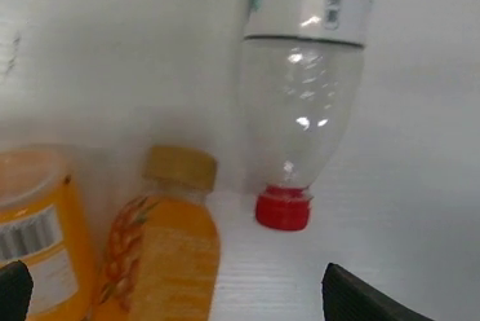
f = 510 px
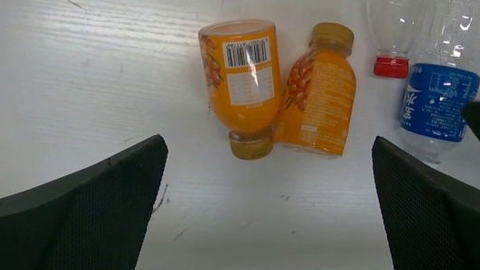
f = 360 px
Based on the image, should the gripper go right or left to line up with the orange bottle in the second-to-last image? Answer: left
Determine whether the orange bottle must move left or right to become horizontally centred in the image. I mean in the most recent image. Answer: left
